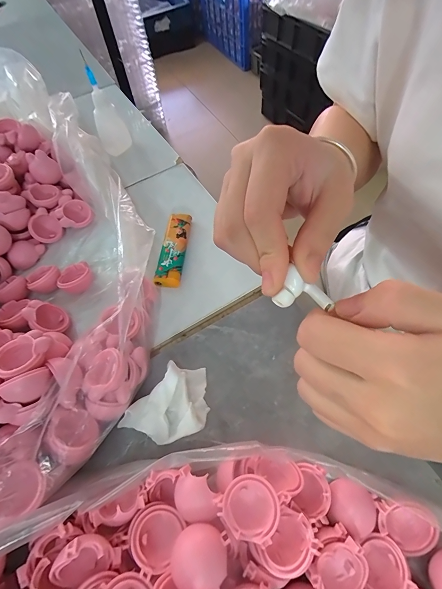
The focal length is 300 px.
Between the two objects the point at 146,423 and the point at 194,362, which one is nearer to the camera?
the point at 146,423

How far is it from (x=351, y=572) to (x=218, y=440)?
9.9 cm

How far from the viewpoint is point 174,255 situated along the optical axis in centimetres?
27.9

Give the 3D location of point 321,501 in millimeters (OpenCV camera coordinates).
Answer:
(59, 122, 180)

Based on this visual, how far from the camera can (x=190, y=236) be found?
0.293 m

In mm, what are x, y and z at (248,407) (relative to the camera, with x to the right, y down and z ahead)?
(20, 82, 221)

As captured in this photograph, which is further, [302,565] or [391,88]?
[391,88]

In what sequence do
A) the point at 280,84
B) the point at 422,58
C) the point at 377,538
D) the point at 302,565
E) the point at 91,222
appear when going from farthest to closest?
the point at 280,84
the point at 91,222
the point at 422,58
the point at 377,538
the point at 302,565

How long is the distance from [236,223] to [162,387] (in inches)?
5.05

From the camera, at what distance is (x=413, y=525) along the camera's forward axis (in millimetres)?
174

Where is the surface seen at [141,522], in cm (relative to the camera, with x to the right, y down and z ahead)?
(-4.4, 12.7, 16.9)

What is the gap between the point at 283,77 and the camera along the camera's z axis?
142.3cm

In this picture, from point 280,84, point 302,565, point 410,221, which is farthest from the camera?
point 280,84

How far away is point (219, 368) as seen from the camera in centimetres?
23.5

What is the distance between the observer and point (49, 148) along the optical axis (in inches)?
13.15

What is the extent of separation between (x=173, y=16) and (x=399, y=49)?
262.1cm

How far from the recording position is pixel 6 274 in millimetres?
276

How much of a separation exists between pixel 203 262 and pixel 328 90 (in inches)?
8.50

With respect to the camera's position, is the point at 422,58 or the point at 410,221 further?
the point at 410,221

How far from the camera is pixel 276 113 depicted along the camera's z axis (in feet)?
5.221

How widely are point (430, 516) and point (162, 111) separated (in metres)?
1.929

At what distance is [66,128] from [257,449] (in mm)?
342

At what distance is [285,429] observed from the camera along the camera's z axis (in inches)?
8.43
